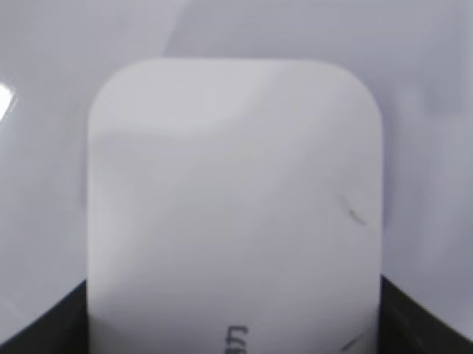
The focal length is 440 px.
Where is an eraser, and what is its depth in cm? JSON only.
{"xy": [233, 235], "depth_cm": 8.9}
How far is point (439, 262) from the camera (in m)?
0.13
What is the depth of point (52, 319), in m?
0.09
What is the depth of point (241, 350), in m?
0.09
